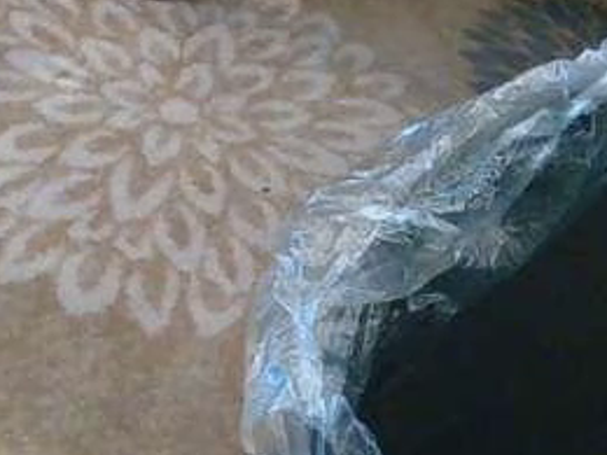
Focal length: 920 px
Prompt: The point at 201,127 from the point at 204,234, distance?
A. 19.9 centimetres
B. 11.6 centimetres
Response: B

Prompt: Q: distance between the point at 87,143 and the point at 157,309?
A. 3.8 centimetres
B. 1.9 centimetres
C. 16.1 centimetres
D. 7.8 centimetres
Response: C

Prompt: Is the point at 204,234 nearer than 40 centimetres to the camera or not?
A. Yes
B. No
Response: B

Prompt: Quick check: how far is the point at 108,87 from the point at 122,243?
A. 8.4 centimetres
B. 16.9 centimetres
C. 4.2 centimetres
Response: B

Prompt: How far is the point at 201,127 from where the picture was taken?
A. 298.7 centimetres
B. 599.1 centimetres
C. 149.0 centimetres
D. 74.3 centimetres
Response: D

Prompt: Would the point at 15,92 be more than 30 centimetres from the camera in this shot?
A. Yes
B. No
Response: A

Prompt: The point at 157,309 — depth?
A. 60.8 centimetres
B. 92.0 centimetres
Response: A

